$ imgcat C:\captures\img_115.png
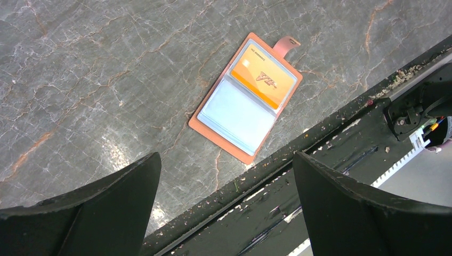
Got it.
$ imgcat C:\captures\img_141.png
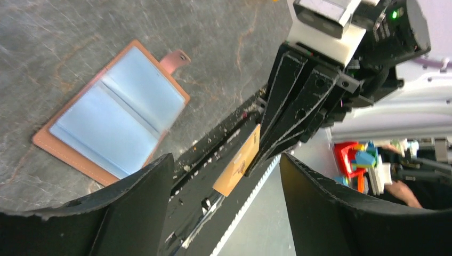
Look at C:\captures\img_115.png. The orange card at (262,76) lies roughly 8 inches from the fingertips.
